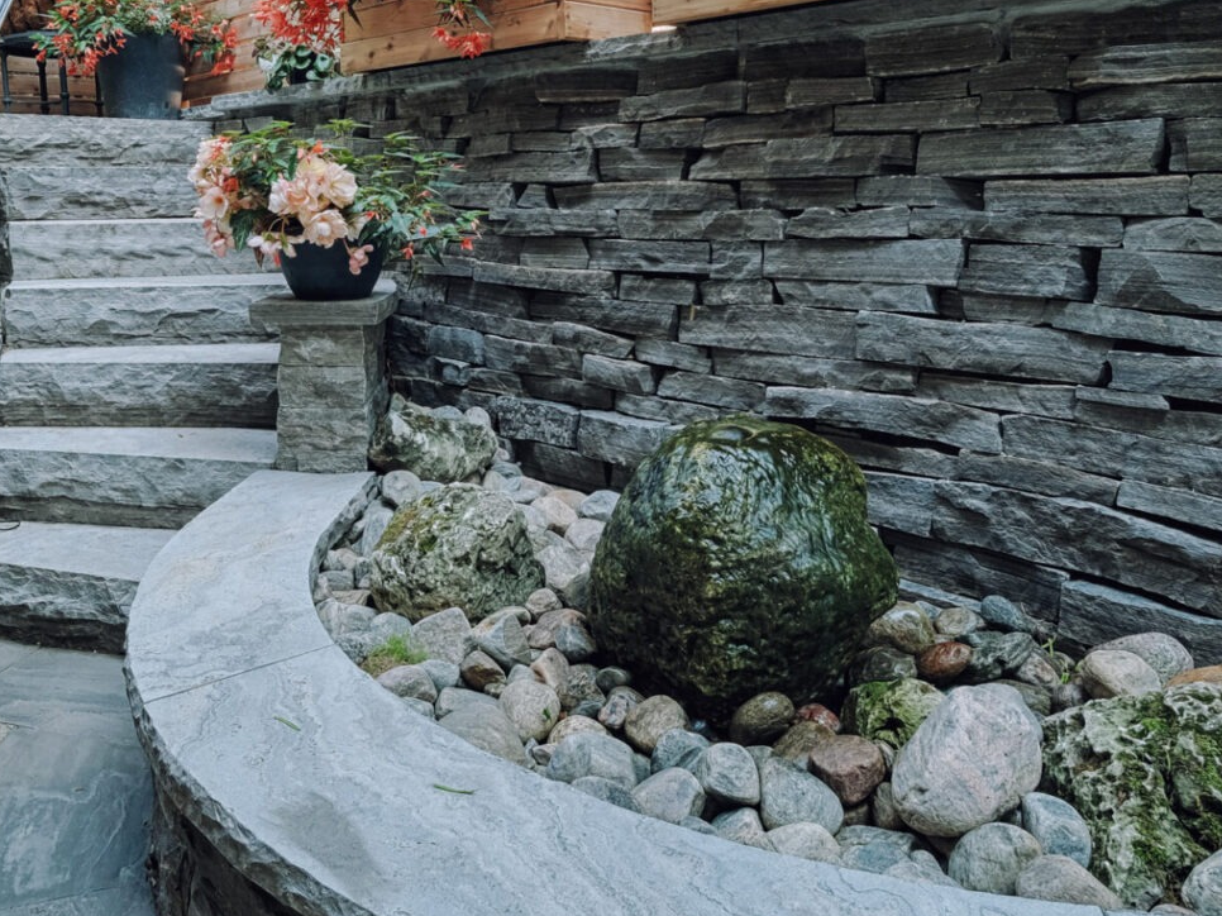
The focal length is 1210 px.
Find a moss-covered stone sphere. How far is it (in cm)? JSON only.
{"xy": [740, 567], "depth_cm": 190.0}
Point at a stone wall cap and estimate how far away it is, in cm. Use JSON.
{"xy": [325, 309], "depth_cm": 280.1}
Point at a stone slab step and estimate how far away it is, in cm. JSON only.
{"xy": [111, 472], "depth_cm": 297.8}
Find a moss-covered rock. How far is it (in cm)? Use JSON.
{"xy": [1217, 785], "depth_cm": 159.7}
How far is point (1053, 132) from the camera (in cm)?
209.5
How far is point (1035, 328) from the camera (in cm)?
213.4
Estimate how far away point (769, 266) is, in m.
2.472
